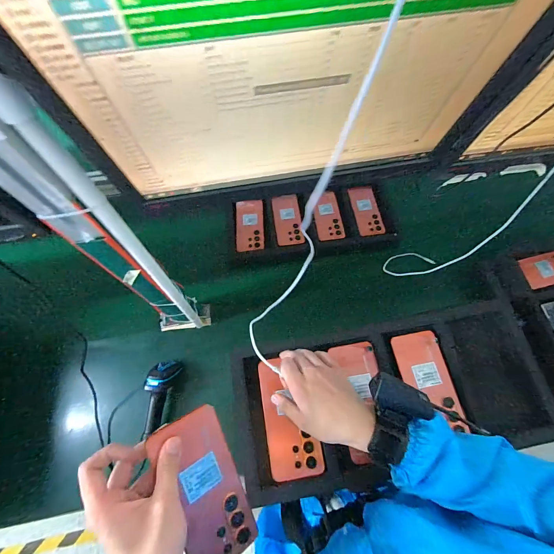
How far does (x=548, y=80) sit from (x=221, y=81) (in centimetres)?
29.4

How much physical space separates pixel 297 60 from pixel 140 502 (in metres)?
0.400

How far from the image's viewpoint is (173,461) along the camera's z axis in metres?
0.298

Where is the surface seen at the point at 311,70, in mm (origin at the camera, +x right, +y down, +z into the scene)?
(26, -154, 216)

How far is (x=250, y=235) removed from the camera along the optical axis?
0.830 meters

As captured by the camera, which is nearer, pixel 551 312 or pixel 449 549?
pixel 449 549

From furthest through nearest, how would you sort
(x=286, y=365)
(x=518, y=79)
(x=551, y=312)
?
(x=551, y=312) > (x=286, y=365) > (x=518, y=79)

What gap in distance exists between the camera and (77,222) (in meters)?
0.326

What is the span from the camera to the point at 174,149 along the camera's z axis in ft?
0.881

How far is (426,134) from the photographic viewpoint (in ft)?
1.026

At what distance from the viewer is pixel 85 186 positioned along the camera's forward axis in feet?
0.964

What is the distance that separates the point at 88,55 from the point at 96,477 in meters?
0.340

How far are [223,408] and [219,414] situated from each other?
0.016m

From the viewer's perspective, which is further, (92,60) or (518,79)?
(518,79)

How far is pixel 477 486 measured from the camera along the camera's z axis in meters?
0.293

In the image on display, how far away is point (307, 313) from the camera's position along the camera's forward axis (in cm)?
71.2

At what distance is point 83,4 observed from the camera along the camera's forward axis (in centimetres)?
15.2

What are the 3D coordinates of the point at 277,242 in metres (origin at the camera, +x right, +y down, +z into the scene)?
(0.001, -0.098, 0.820)

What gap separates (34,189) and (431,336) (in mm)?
565

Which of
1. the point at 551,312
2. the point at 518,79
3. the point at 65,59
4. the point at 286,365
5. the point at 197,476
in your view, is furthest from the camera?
the point at 551,312

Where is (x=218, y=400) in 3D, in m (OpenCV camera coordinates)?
(-0.146, 0.308, 0.719)

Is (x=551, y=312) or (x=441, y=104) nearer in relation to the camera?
(x=441, y=104)

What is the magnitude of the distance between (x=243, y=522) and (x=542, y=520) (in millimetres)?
295
